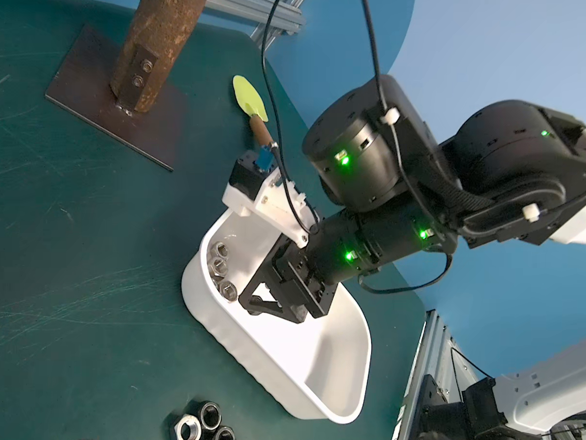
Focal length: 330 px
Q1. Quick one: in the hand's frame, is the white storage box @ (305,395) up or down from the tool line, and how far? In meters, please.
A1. You'd move 0.167 m down.

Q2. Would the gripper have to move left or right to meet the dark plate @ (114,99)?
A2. Left, as far as I can tell.

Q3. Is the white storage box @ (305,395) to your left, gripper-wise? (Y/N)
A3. N

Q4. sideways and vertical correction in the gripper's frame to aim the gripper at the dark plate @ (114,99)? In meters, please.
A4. It's 0.162 m left and 0.068 m up.

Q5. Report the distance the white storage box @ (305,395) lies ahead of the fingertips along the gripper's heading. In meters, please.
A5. 0.161 m ahead.

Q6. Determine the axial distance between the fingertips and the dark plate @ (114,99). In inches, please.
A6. About 12.9 in along the axis.

